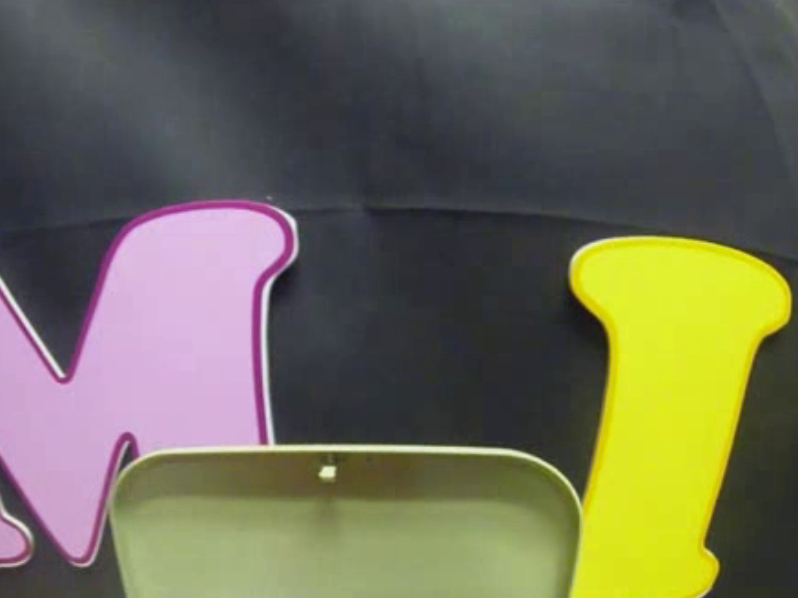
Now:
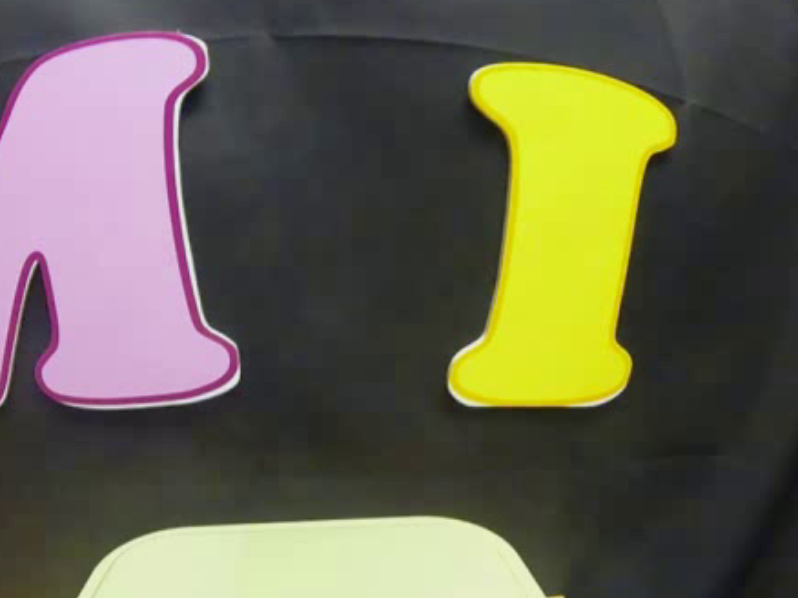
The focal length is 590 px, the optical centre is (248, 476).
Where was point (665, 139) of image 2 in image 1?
[779, 317]
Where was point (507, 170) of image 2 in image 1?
[606, 371]
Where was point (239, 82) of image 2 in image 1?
[331, 264]
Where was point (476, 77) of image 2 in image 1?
[577, 261]
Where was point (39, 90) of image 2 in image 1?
[130, 260]
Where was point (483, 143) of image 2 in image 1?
[584, 341]
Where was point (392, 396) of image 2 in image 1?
hidden
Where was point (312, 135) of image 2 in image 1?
[403, 331]
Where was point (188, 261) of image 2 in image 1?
hidden
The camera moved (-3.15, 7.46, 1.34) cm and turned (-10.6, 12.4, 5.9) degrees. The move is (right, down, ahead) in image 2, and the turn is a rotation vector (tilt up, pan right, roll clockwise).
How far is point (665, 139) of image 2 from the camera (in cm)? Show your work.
Same point in image 1: (779, 317)
Lens distortion: too large to triangulate
Estimated depth ≈ 27.0 cm
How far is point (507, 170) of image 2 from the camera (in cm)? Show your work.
Same point in image 1: (606, 371)
Lens distortion: too large to triangulate
Estimated depth ≈ 30.7 cm
